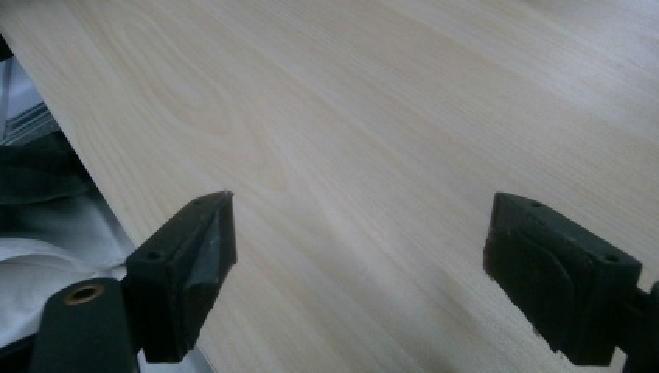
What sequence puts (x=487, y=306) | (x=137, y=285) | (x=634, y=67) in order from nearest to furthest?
1. (x=137, y=285)
2. (x=487, y=306)
3. (x=634, y=67)

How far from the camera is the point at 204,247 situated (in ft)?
0.253

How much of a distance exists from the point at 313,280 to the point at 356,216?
32mm

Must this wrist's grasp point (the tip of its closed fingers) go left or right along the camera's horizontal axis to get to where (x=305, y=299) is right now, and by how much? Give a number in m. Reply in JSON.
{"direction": "left", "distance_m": 0.018}

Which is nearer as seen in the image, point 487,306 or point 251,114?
point 487,306

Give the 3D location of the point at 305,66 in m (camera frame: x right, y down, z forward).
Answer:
(-0.013, -0.067, 0.188)

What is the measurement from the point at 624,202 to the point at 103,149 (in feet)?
0.779

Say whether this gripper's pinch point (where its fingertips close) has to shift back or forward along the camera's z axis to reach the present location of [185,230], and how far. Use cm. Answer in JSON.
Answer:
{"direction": "back", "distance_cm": 3.8}

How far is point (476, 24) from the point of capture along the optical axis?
194mm

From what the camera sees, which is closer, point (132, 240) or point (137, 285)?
point (137, 285)

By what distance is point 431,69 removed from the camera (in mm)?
180

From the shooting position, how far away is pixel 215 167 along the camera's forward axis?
160mm

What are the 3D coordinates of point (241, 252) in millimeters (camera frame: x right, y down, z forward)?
(-35, 27, 137)

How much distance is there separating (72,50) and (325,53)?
163 millimetres

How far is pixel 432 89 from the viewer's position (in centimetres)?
17.3

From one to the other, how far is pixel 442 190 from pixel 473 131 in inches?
1.43

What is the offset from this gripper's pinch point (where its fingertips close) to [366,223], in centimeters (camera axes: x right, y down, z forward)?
(0.6, 0.9, 2.7)

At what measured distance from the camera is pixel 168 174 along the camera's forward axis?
16.0 centimetres

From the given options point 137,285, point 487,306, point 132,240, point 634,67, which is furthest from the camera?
point 634,67

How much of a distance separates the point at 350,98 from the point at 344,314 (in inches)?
4.14

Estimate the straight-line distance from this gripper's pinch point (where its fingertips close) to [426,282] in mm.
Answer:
43

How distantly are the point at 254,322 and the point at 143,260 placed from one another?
0.072 m

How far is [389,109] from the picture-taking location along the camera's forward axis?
0.551ft

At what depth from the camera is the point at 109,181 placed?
0.161m

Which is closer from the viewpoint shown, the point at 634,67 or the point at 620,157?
the point at 620,157

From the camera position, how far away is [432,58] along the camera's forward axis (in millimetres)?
183

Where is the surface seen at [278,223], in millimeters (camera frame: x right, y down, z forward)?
(-21, 16, 143)
